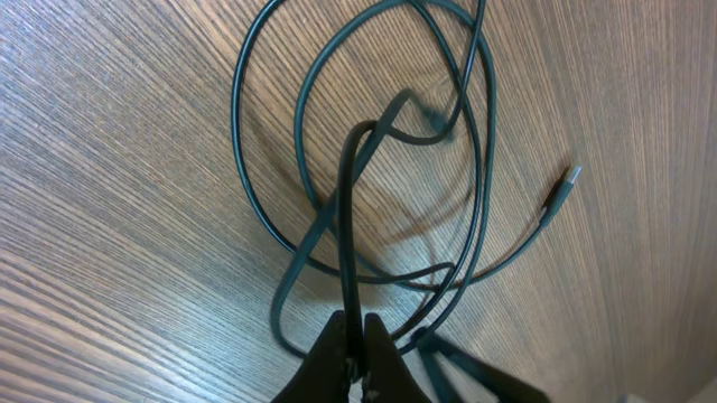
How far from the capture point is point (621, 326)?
1.426ft

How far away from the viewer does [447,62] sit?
0.190 meters

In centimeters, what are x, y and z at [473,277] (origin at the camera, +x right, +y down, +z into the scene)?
(8.8, 5.8, 28.0)

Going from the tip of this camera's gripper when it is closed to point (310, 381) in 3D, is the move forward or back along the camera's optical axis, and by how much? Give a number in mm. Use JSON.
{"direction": "back", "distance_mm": 36}

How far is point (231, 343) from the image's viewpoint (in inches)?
8.59

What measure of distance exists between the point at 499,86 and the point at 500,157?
0.047m

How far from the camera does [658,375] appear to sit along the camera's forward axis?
58.0cm

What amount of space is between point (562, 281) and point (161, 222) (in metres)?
0.333

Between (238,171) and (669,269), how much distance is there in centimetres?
49.1

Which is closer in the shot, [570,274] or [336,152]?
[336,152]

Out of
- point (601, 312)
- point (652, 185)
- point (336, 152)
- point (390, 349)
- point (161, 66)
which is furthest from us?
point (601, 312)

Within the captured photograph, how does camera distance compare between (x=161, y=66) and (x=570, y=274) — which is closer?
(x=161, y=66)

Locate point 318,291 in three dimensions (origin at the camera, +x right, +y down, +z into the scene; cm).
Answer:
(-2.5, 5.6, 22.7)

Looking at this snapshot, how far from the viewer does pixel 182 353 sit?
208 mm

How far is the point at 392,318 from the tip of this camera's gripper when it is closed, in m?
0.179

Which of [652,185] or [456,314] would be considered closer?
[456,314]

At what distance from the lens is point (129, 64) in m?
0.139

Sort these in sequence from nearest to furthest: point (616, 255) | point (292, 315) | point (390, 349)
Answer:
point (390, 349) < point (292, 315) < point (616, 255)

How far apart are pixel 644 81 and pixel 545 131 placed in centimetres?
9.0

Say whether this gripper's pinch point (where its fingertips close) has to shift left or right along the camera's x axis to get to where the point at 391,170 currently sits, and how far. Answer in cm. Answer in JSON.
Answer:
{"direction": "right", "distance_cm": 1.9}

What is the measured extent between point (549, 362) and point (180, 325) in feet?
1.272

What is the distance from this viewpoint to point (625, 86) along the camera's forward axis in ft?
0.821

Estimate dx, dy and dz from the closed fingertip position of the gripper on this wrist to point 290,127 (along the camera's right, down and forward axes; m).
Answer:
(-0.032, -0.070, 0.079)

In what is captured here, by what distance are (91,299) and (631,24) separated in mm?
345

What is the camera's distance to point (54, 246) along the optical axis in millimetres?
157

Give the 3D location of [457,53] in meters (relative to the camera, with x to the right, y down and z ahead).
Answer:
(0.052, -0.079, 0.190)

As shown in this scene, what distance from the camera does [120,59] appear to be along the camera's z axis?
13.7 cm
